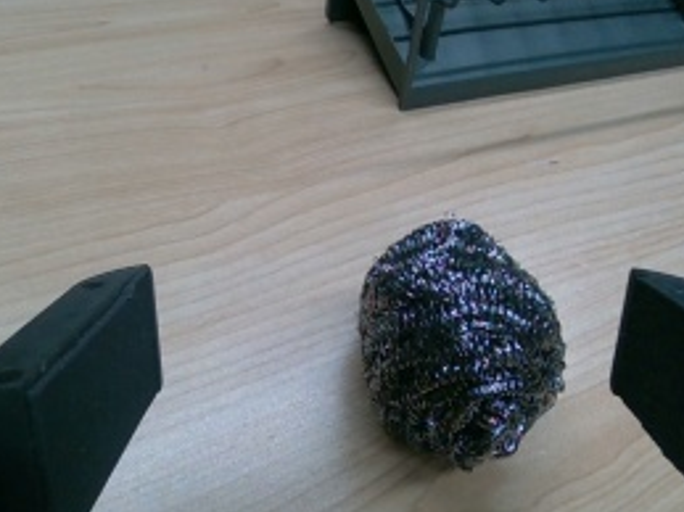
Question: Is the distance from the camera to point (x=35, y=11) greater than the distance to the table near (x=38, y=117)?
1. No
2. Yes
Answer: 2

